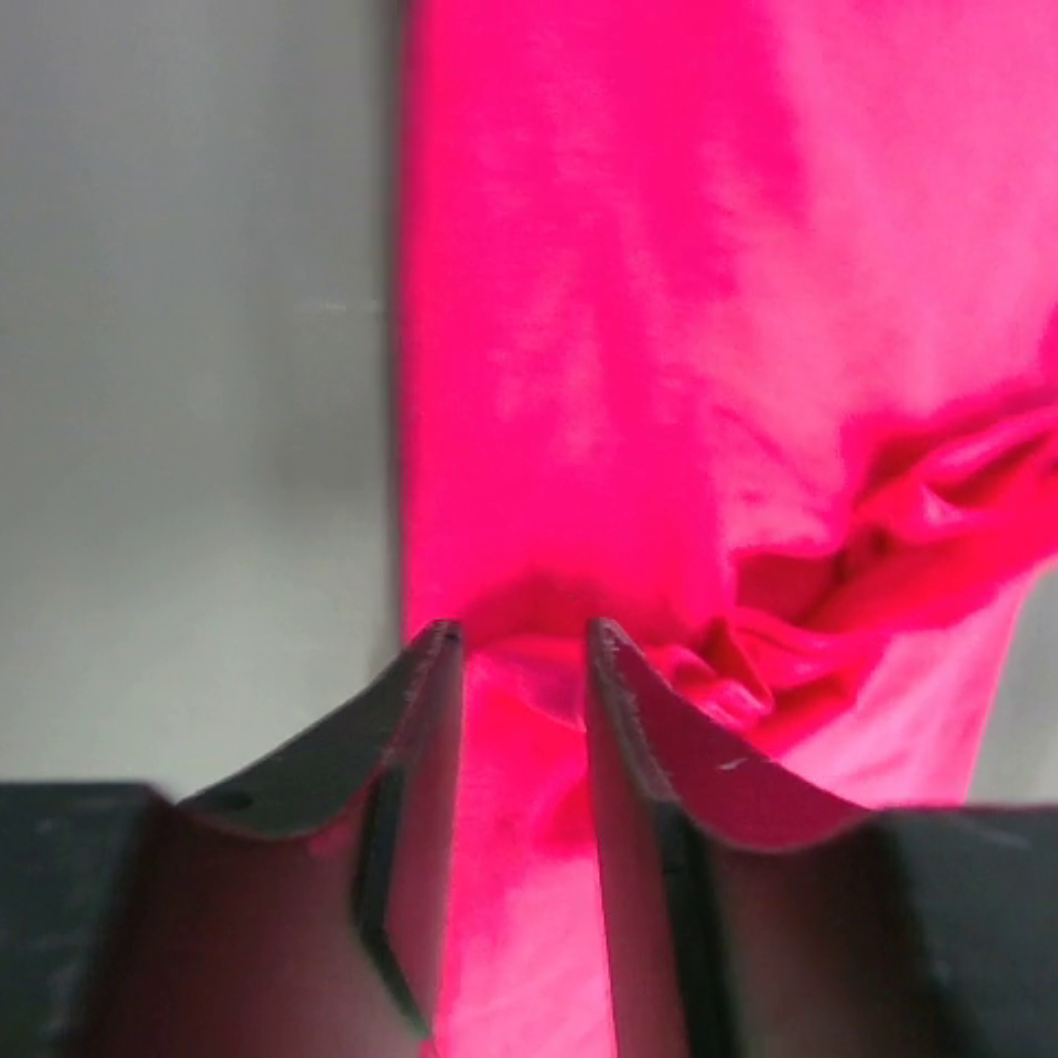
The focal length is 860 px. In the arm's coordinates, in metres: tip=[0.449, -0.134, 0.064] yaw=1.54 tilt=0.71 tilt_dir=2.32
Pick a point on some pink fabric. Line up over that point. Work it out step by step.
Pink fabric: pixel (761, 270)
Going straight down, the gripper lands at: (430, 564)
Gap right in the picture ≈ 0.080 m
Gap up in the picture ≈ 0.055 m
Picture right, in the arm's axes = (cos(yaw), sin(yaw)) = (cos(1.54), sin(1.54)) = (0.031, 1.000)
Picture up, in the arm's axes = (-sin(yaw), cos(yaw)) = (-1.000, 0.031)
Move = gap right × picture right + gap up × picture up = 0.080 × (0.031, 1.000) + 0.055 × (-1.000, 0.031) = (-0.053, 0.082) m
New position = tip + move = (0.449, -0.134) + (-0.053, 0.082) = (0.396, -0.052) m
Length of the move = √((-0.053)² + 0.082²) = 0.098 m
Lined up before the move (within 0.02 m)? 0.098 ≥ 0.02, so no
